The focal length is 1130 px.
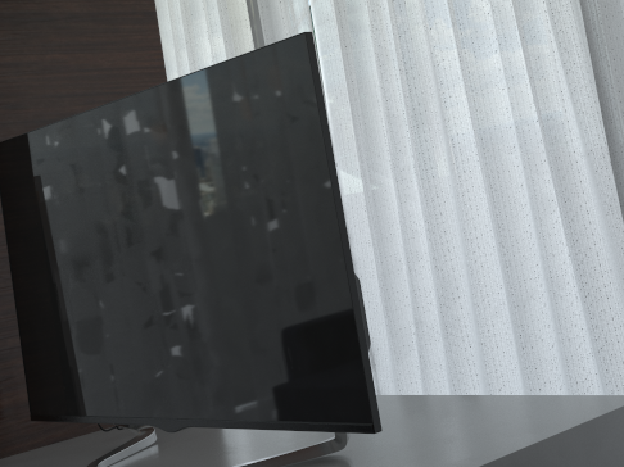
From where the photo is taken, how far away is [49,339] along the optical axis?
2.79 m

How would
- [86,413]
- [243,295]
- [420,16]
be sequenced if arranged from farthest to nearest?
[420,16] → [86,413] → [243,295]

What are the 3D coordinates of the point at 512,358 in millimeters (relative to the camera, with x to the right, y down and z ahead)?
(608, 373, 3533)

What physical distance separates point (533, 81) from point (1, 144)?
1.48m

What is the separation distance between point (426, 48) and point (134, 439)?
1580 millimetres

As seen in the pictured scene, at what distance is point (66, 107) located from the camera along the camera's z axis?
124 inches

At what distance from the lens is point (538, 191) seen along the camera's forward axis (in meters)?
3.32

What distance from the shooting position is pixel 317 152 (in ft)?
6.56

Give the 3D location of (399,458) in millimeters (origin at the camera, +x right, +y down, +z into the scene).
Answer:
(161, 410, 2169)

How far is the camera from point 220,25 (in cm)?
434

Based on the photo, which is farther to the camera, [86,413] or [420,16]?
[420,16]

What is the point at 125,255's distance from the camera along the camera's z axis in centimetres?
250

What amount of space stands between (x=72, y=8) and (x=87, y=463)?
129 centimetres

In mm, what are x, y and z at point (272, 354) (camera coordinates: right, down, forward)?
(-74, 223, 2167)

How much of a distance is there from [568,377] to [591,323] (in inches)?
7.8

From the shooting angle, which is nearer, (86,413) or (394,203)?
(86,413)

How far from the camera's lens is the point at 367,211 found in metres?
3.78

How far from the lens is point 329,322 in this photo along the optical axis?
2.04 metres

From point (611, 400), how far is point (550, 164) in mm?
1011

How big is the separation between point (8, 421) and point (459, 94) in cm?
163

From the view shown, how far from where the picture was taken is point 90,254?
8.55ft

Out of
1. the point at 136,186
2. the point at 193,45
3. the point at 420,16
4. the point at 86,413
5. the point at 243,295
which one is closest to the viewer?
the point at 243,295

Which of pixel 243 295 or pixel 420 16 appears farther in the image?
pixel 420 16
